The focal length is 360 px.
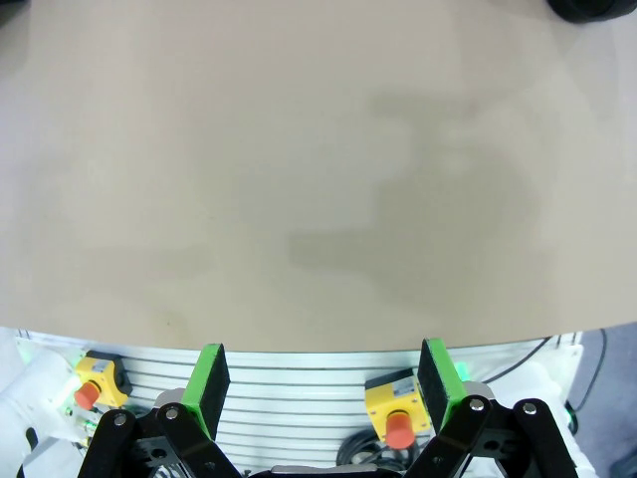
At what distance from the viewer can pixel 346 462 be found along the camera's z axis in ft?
1.690

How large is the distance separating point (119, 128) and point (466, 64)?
291 millimetres

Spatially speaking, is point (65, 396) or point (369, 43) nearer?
point (369, 43)

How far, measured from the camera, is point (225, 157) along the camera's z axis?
0.900ft

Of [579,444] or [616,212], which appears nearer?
[616,212]

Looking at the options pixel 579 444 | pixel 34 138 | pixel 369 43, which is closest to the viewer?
pixel 369 43

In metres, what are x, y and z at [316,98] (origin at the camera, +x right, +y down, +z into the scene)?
(-0.002, -0.110, 0.254)

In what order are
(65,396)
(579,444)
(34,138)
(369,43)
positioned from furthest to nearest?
(579,444), (65,396), (34,138), (369,43)

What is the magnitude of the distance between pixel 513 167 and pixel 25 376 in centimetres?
78.5

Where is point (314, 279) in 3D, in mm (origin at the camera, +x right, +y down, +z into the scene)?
(-4, 27, 301)

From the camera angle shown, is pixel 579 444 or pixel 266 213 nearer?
pixel 266 213

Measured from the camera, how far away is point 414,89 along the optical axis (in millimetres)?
245

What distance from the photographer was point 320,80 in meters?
0.249

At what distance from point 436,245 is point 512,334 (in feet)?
0.403

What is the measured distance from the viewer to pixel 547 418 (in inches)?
3.06

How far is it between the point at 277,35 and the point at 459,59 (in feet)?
0.455

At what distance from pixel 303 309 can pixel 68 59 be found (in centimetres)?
33.1

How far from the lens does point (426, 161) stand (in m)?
0.262

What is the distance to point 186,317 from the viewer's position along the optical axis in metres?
0.326

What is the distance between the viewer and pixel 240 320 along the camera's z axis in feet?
1.053

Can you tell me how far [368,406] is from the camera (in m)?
0.445

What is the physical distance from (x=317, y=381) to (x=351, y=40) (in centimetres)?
43.7

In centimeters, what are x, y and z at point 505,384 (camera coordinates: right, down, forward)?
(25.8, 19.1, 43.0)
